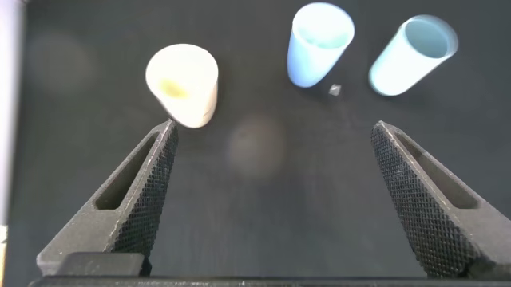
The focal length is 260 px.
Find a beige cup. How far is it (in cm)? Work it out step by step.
Position in the image: (183, 84)
Opposite edges: (182, 44), (182, 124)
Apparent size = 124 - 44 = 80 px
Actual size ~ 10.7 cm
Depth = focal length * actual size / apparent size = 260 * 10.7 / 80 = 34.8 cm
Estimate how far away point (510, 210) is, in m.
0.367
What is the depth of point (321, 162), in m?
0.371
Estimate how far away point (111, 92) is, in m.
0.393
